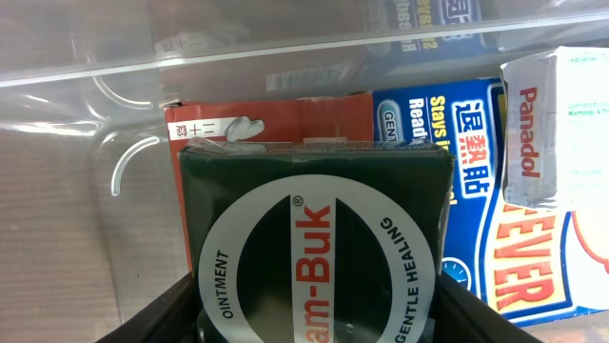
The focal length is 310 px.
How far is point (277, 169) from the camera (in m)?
0.067
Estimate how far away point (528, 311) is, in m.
0.126
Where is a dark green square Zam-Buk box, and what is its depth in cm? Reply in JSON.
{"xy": [316, 217], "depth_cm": 6.8}
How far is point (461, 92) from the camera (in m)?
0.118
